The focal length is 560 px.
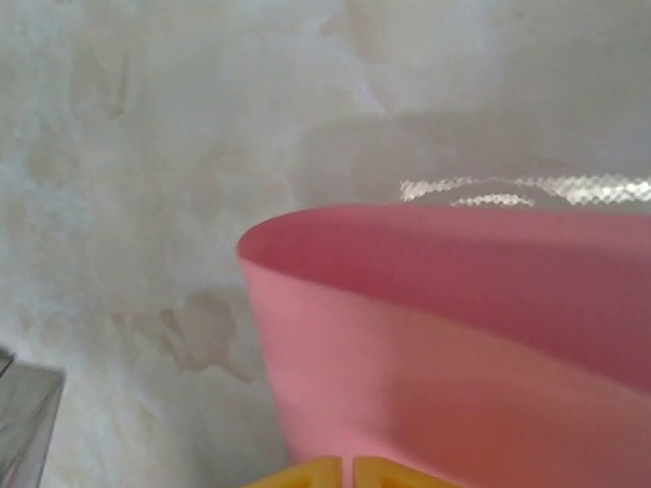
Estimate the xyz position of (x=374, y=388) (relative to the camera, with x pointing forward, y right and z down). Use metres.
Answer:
(0.127, 0.011, 0.033)

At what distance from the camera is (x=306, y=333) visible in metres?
0.140

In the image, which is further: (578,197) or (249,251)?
(249,251)

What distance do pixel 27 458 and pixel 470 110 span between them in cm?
9.3

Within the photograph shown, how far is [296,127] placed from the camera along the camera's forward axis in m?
0.133

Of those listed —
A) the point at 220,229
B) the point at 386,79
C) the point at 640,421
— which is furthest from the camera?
the point at 220,229

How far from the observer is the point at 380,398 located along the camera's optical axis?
0.417 feet

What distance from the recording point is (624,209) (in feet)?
0.288

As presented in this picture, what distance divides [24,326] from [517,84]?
0.262 metres

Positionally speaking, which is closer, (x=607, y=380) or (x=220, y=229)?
(x=607, y=380)

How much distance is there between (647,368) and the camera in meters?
0.087

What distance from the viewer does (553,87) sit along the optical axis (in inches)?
3.65

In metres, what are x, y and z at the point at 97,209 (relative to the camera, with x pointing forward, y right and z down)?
(0.204, -0.081, -0.012)

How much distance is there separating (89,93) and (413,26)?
0.423ft

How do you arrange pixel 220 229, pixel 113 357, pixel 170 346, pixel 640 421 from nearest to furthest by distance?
pixel 640 421, pixel 220 229, pixel 170 346, pixel 113 357

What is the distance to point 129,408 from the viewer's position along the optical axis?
216 mm

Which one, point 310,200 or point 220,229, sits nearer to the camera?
point 310,200

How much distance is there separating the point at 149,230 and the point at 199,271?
1.06 inches

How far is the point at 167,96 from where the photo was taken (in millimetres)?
164

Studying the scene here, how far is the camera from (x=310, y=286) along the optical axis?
13.5 centimetres

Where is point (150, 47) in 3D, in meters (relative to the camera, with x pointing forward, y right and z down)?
(0.166, -0.050, -0.057)

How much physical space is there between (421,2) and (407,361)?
0.236ft

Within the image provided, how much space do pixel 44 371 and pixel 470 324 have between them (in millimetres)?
79
